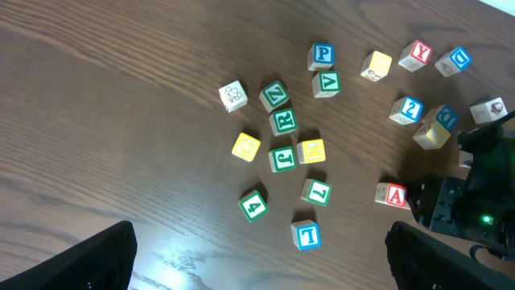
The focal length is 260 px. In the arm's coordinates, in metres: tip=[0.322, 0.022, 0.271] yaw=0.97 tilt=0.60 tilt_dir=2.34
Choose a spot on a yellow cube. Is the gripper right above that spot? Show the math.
Yellow cube: at (247, 144)
Spot straight below the gripper: (231, 193)
Offset right in the image ≈ 0.018 m
Offset up in the image ≈ 0.067 m
Image right, in the arm's axes = (cos(yaw), sin(yaw)) = (cos(0.97), sin(0.97)) = (0.565, 0.825)
Image up, in the arm's axes = (-sin(yaw), cos(yaw)) = (-0.825, 0.565)
Move = offset right * image right + offset up * image up = 0.018 * (0.565, 0.825) + 0.067 * (-0.825, 0.565) = (-0.045, 0.053) m
New position = tip + move = (0.322, 0.022) + (-0.045, 0.053) = (0.277, 0.075) m
Distance to move = sqrt((-0.045)^2 + 0.053^2) = 0.070 m
Lined up (within 0.02 m)? 0.070 >= 0.02, so no
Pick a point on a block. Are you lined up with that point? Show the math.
Block: at (374, 68)
Spot straight below the gripper: (231, 193)
Offset right in the image ≈ 0.205 m
Offset up in the image ≈ 0.184 m
Image right, in the arm's axes = (cos(yaw), sin(yaw)) = (cos(0.97), sin(0.97)) = (0.565, 0.825)
Image up, in the arm's axes = (-sin(yaw), cos(yaw)) = (-0.825, 0.565)
Move = offset right * image right + offset up * image up = 0.205 * (0.565, 0.825) + 0.184 * (-0.825, 0.565) = (-0.036, 0.273) m
New position = tip + move = (0.322, 0.022) + (-0.036, 0.273) = (0.286, 0.295) m
Distance to move = sqrt((-0.036)^2 + 0.273^2) = 0.275 m
Lined up (within 0.02 m)? 0.275 >= 0.02, so no
